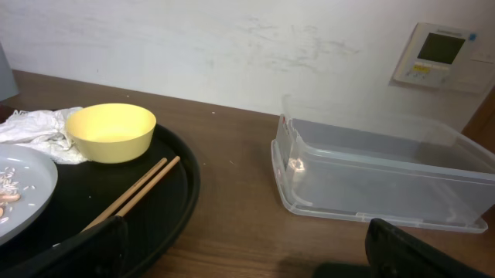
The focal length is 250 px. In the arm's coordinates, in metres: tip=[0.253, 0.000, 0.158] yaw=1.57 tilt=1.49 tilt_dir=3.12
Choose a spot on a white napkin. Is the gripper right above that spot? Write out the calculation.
White napkin: at (32, 130)
Where the gripper would land: below the image
Gap right in the image ≈ -0.274 m
Gap up in the image ≈ 0.235 m
Image right, in the arm's axes = (cos(yaw), sin(yaw)) = (cos(1.57), sin(1.57)) = (0.001, 1.000)
Image up, in the arm's axes = (-sin(yaw), cos(yaw)) = (-1.000, 0.001)
Move = gap right · image right + gap up · image up = -0.274 · (0.001, 1.000) + 0.235 · (-1.000, 0.001) = (-0.235, -0.274) m
New position = tip + move = (0.253, 0.000) + (-0.235, -0.274) = (0.018, -0.274) m
Distance to move = √((-0.235)² + (-0.274)²) = 0.361 m
Lined up (within 0.02 m)? 0.361 ≥ 0.02, so no
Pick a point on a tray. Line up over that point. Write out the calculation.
Tray: at (93, 182)
Where the gripper would land: below the image
Gap right in the image ≈ -0.172 m
Gap up in the image ≈ 0.188 m
Image right, in the arm's axes = (cos(yaw), sin(yaw)) = (cos(1.57), sin(1.57)) = (0.001, 1.000)
Image up, in the arm's axes = (-sin(yaw), cos(yaw)) = (-1.000, 0.001)
Move = gap right · image right + gap up · image up = -0.172 · (0.001, 1.000) + 0.188 · (-1.000, 0.001) = (-0.188, -0.172) m
New position = tip + move = (0.253, 0.000) + (-0.188, -0.172) = (0.065, -0.172) m
Distance to move = √((-0.188)² + (-0.172)²) = 0.255 m
Lined up to begin with (within 0.02 m)? 0.255 ≥ 0.02, so no
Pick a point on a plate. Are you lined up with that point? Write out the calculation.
Plate: at (32, 167)
Where the gripper would land: below the image
Gap right in the image ≈ -0.250 m
Gap up in the image ≈ 0.192 m
Image right, in the arm's axes = (cos(yaw), sin(yaw)) = (cos(1.57), sin(1.57)) = (0.001, 1.000)
Image up, in the arm's axes = (-sin(yaw), cos(yaw)) = (-1.000, 0.001)
Move = gap right · image right + gap up · image up = -0.250 · (0.001, 1.000) + 0.192 · (-1.000, 0.001) = (-0.192, -0.250) m
New position = tip + move = (0.253, 0.000) + (-0.192, -0.250) = (0.061, -0.250) m
Distance to move = √((-0.192)² + (-0.250)²) = 0.315 m
Lined up (within 0.02 m)? 0.315 ≥ 0.02, so no
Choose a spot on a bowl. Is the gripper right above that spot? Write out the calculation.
Bowl: at (110, 127)
Where the gripper would land: below the image
Gap right in the image ≈ -0.200 m
Gap up in the image ≈ 0.300 m
Image right, in the arm's axes = (cos(yaw), sin(yaw)) = (cos(1.57), sin(1.57)) = (0.001, 1.000)
Image up, in the arm's axes = (-sin(yaw), cos(yaw)) = (-1.000, 0.001)
Move = gap right · image right + gap up · image up = -0.200 · (0.001, 1.000) + 0.300 · (-1.000, 0.001) = (-0.300, -0.200) m
New position = tip + move = (0.253, 0.000) + (-0.300, -0.200) = (-0.047, -0.200) m
Distance to move = √((-0.300)² + (-0.200)²) = 0.361 m
Lined up (within 0.02 m)? 0.361 ≥ 0.02, so no
